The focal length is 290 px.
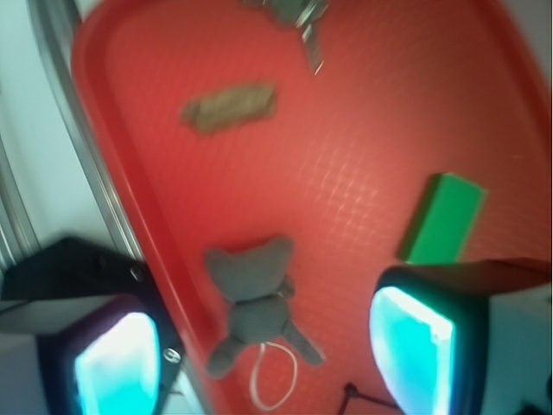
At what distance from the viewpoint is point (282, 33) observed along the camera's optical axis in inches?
7.49

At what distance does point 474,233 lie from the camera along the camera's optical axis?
0.188m

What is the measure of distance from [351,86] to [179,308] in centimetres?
18.8

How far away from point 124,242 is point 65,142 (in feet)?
0.287

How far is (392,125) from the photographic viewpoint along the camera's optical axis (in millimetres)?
189

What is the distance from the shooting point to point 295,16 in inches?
7.36

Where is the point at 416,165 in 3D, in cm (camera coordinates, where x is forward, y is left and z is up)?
(18.9, -10.4, 3.1)

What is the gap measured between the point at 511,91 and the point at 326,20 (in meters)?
0.141

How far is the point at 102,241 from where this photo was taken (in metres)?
0.203

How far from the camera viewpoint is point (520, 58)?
0.578ft

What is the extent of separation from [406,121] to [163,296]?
7.92 inches

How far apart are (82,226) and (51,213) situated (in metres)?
0.028

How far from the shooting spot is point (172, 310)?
189 millimetres

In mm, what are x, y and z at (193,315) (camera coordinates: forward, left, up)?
(192, 47, -70)

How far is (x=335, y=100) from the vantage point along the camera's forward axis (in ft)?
0.623

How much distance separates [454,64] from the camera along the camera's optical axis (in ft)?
0.609

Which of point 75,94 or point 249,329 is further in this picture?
point 75,94

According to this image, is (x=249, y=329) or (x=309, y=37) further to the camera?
(x=309, y=37)

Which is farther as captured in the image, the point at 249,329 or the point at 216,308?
the point at 216,308

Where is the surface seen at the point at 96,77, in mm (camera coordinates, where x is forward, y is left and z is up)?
(193, 118, 95)

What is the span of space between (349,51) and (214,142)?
11.1 centimetres
